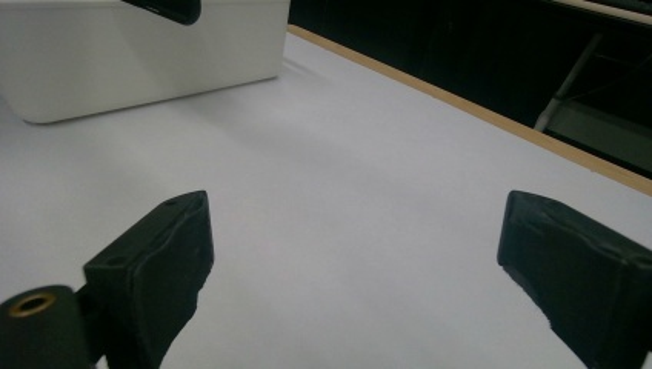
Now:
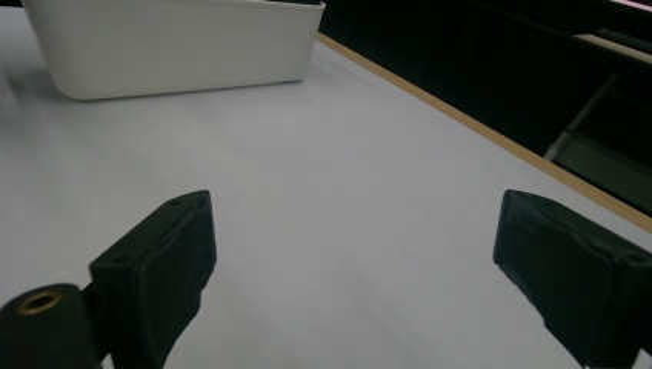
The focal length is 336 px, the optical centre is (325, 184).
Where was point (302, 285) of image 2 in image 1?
[293, 295]
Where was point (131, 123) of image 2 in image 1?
[99, 142]
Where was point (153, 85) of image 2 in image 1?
[119, 99]
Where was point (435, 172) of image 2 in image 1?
[425, 157]
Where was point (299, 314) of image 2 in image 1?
[292, 327]
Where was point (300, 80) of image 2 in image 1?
[276, 77]
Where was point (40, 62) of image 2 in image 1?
out of view
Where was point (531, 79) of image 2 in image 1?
[514, 49]
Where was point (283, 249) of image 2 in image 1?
[271, 258]
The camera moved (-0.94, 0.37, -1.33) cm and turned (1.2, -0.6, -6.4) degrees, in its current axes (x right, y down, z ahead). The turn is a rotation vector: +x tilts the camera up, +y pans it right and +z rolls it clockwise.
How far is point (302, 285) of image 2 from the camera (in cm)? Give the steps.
In image 1: (293, 295)
Lens distortion: small
Without the rotation = (293, 295) rotated by (-1.2, 0.6, 6.4) degrees = (284, 299)
Parallax in x = 284 - 302 = -18 px
Pixels from centre = 284 - 325 = -41 px
Depth = (focal length * move right - pixels from centre * move ahead) / parallax = (336 * (-0.94) - (-41) * (-1.33)) / (-18) = (-315.84 - 54.53) / (-18) = -370.37 / (-18) = 20.6 cm
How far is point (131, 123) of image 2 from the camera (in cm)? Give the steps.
In image 1: (99, 142)
Lens distortion: small
Without the rotation = (99, 142) rotated by (-1.2, 0.6, 6.4) degrees = (110, 125)
Parallax in x = 110 - 131 = -21 px
Pixels from centre = 110 - 325 = -215 px
Depth = (focal length * move right - pixels from centre * move ahead) / parallax = (336 * (-0.94) - (-215) * (-1.33)) / (-21) = (-315.84 - 285.95) / (-21) = -601.79 / (-21) = 28.7 cm
